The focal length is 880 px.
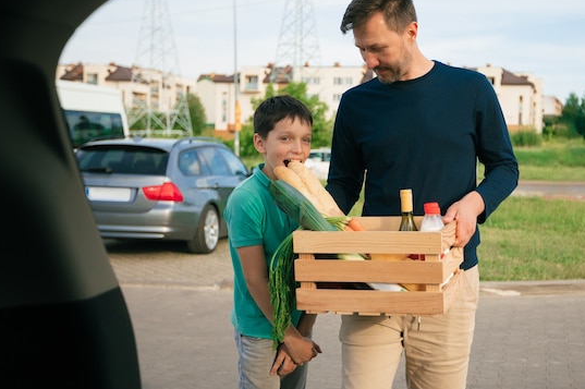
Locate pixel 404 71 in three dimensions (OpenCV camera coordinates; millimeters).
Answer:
(448, -491, 3516)

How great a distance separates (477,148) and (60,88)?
59.5ft

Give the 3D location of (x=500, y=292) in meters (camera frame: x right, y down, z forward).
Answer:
(2.22, 1.05, 9.37)

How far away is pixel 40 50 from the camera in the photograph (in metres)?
4.16

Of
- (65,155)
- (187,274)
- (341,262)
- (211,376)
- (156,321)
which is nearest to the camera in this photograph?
(341,262)

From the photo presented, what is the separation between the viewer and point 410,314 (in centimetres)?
306

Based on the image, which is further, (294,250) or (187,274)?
(187,274)

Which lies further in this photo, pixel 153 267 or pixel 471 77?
pixel 153 267

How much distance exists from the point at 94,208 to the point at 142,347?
15.8ft

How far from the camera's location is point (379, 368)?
11.6 feet

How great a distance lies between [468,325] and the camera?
365 centimetres

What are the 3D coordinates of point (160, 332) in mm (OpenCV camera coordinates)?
(-1137, 1194, 7645)

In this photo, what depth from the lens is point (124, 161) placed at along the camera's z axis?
39.4ft

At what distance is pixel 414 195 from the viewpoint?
356 cm

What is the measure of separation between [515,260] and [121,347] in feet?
25.5

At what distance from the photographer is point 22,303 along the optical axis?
4.62 m

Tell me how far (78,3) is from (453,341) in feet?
7.94

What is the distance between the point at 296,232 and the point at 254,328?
57cm

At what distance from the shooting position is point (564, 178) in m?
40.2

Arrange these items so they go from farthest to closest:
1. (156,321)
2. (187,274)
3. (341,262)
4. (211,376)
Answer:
(187,274) → (156,321) → (211,376) → (341,262)

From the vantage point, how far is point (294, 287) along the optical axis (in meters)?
3.30

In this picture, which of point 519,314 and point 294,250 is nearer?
point 294,250

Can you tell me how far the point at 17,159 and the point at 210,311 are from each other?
4649 millimetres
